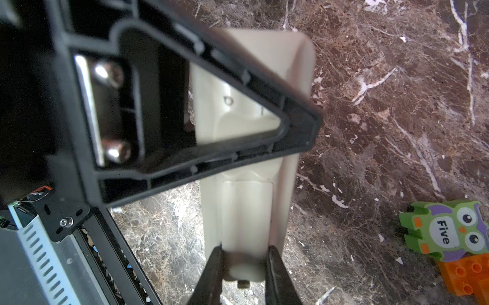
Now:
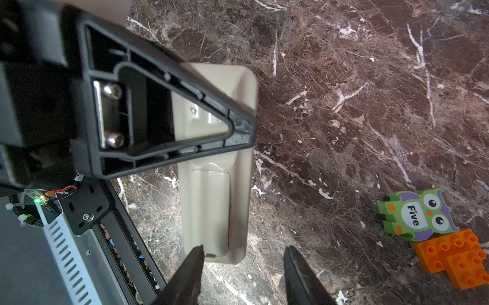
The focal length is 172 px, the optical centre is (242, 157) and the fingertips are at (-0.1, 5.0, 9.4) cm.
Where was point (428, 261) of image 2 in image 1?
[456, 283]
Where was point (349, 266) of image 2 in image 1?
[363, 284]
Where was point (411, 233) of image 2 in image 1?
[439, 252]
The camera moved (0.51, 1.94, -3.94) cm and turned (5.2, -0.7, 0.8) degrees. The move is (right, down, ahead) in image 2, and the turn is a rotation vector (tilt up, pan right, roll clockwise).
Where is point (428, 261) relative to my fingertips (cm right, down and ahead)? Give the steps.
In image 1: (456, 283)
Lens distortion: small
With the camera's turn undone = (456, 283) rotated by (-5.2, 0.7, -0.8) degrees = (480, 308)
Parallax in x = 480 - 428 = 52 px
Pixels from centre = 480 - 242 = 238 px
Depth = (focal length * move right - pixels from centre * move ahead) / parallax = (172 * 0.51 - 238 * (-3.94)) / 52 = (87.72 - (-937.72)) / 52 = 1025.44 / 52 = 19.7 cm
Right of the camera ≈ 21.5 cm
Down from the camera ≈ 11.1 cm
Offset = (right, down, depth) - fingertips = (21.5, 11.1, 19.7) - (-0.1, 5.0, 9.4) = (21.6, 6.1, 10.3) cm
Between the fingers? no
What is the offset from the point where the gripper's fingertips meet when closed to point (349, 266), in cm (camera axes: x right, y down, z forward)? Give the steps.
In image 1: (363, 284)
Lens distortion: small
With the camera's turn undone = (363, 284) rotated by (-5.2, 0.7, -0.8) degrees = (378, 309)
Parallax in y = 309 - 266 = 43 px
Pixels from centre = 309 - 157 = 152 px
Depth = (focal length * move down - pixels from centre * move ahead) / parallax = (172 * 1.94 - 152 * (-3.94)) / 43 = (333.68 - (-598.88)) / 43 = 932.56 / 43 = 21.7 cm
Right of the camera ≈ 13.5 cm
Down from the camera ≈ 12.9 cm
Offset = (right, down, depth) - fingertips = (13.5, 12.9, 21.7) - (-0.1, 5.0, 9.4) = (13.6, 7.9, 12.3) cm
Between the fingers? no
